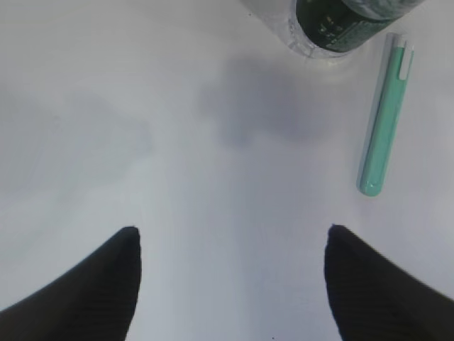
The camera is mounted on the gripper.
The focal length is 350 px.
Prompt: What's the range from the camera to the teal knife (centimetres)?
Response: 27.0 centimeters

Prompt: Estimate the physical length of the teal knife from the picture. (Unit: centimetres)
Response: 12.4 centimeters

